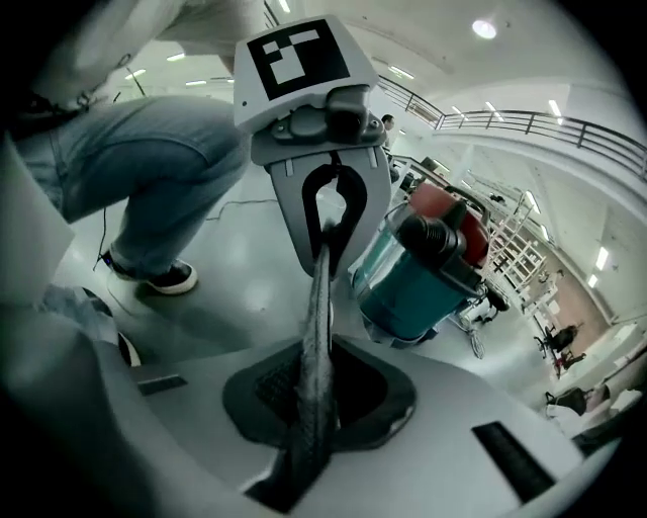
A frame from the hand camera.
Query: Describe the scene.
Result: A fisheye view shows a gray gripper device with a black and white square marker in a bright, spacious indoor area. A person in jeans is on the left, and a teal and red machine stands on the shiny floor to the right. A railing curves along an upper level in the background.
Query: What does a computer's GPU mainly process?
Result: Graphics and parallel computations
Query: I'm checking: the point at <243, 297> further than 20 cm from the camera? True or false?
Result: True.
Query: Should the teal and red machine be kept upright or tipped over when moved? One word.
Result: Upright
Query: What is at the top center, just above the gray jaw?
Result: It is a black and white square marker on a light-colored mount.
Query: How far does the camera sit from the vacuum cleaner at <421, 272>? Use a full sentence.
Result: The depth of the vacuum cleaner at <421, 272> is 28 cm.
Query: depth from camera for the floor at <232, 293>
Use a full sentence.
Result: The floor at <232, 293> appears at a camera distance of 43 cm.
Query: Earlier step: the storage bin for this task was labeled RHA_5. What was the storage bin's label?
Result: RHA_5
